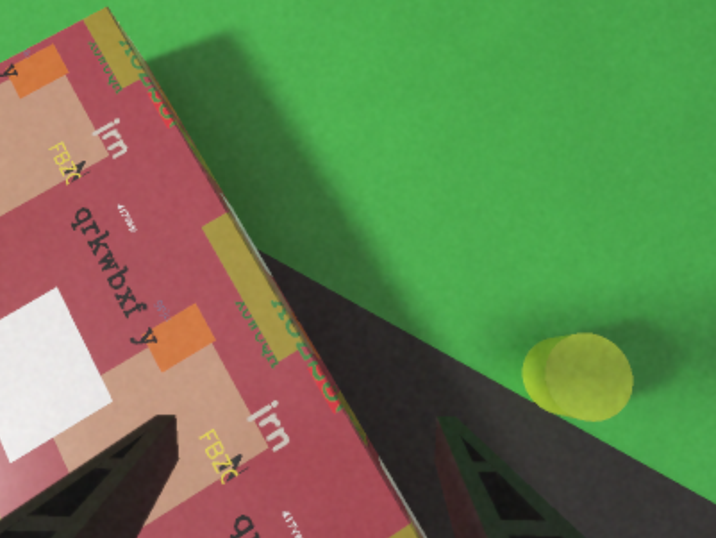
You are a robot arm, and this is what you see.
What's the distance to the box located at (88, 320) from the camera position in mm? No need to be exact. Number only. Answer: 171
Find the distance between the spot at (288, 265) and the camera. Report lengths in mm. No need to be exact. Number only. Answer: 213
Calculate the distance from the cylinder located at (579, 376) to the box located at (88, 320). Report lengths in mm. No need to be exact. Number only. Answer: 178
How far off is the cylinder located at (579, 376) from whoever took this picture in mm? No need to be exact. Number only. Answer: 178
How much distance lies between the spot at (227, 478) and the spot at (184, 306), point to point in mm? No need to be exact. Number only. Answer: 60
